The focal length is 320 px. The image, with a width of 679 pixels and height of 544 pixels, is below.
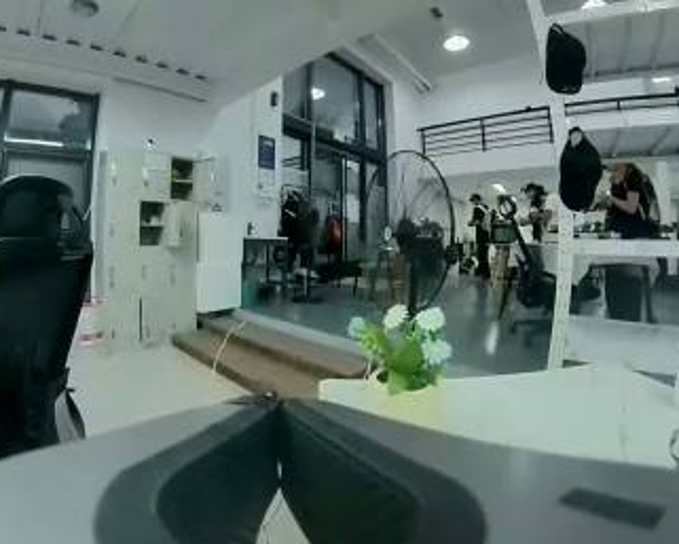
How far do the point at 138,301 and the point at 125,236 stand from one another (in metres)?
0.600

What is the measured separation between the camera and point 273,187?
4.149 m

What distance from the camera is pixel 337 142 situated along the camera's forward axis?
213.18 inches

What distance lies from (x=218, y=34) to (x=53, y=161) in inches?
81.24

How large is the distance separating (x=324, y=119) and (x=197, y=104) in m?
2.571

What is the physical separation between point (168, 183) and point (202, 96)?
1.331 meters

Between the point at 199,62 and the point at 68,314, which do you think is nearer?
the point at 68,314

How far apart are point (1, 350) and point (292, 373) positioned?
6.406ft

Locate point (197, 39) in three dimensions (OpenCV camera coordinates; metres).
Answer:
(-1.228, -2.160, 2.302)

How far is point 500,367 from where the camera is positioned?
1.821 m

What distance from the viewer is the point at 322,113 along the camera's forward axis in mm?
5178

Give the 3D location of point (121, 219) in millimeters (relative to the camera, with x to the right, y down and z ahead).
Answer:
(-1842, -441, 2287)

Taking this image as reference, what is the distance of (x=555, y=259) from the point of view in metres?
2.321

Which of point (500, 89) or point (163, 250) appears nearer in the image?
point (163, 250)

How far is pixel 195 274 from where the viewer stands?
9.419 ft

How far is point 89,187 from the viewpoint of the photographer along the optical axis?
2562 millimetres

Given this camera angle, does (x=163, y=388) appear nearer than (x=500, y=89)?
Yes

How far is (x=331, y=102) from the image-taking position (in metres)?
5.327

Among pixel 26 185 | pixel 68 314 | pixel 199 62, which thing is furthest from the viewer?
pixel 199 62

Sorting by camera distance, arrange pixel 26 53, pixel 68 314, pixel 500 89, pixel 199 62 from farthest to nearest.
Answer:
1. pixel 500 89
2. pixel 199 62
3. pixel 26 53
4. pixel 68 314

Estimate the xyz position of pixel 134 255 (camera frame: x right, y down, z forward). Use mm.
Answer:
(-1771, -131, 2400)

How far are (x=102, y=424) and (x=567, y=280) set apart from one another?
228.6cm

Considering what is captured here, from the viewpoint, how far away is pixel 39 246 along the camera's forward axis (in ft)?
1.433
